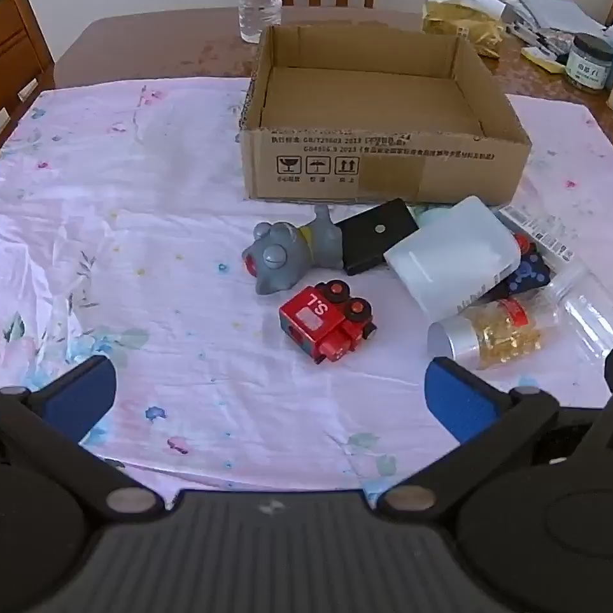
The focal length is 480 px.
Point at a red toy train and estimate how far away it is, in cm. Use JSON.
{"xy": [327, 321], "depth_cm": 30.6}
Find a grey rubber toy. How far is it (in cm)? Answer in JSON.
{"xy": [281, 255], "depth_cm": 33.6}
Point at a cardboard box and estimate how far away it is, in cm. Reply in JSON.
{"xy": [352, 112], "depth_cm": 49.7}
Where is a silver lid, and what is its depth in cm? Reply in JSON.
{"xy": [454, 338], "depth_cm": 27.8}
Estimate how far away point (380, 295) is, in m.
0.352
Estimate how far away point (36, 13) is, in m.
1.333
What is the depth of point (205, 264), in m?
0.376
